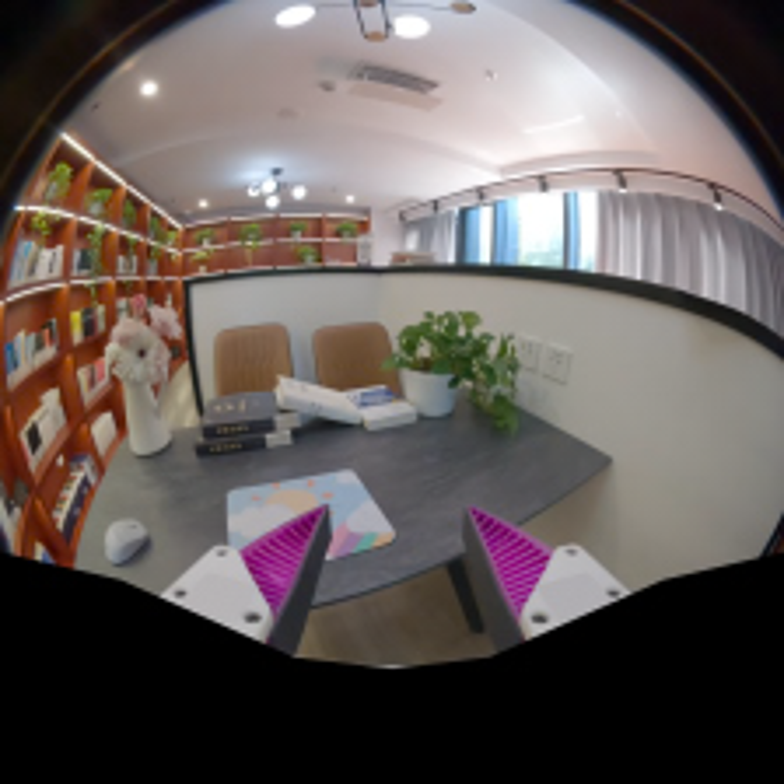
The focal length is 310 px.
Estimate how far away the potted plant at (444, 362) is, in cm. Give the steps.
True size ≈ 32.2 cm
Edge pixels: (392, 353), (516, 376)
Apparent size = √((516 - 392)² + (376 - 353)²) = 126 px
Depth = focal length × true size / apparent size = 310 × 32.2 / 126 = 79.2 cm
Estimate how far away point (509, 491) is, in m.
0.534
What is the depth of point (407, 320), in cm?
153.1
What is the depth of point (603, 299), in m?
0.588
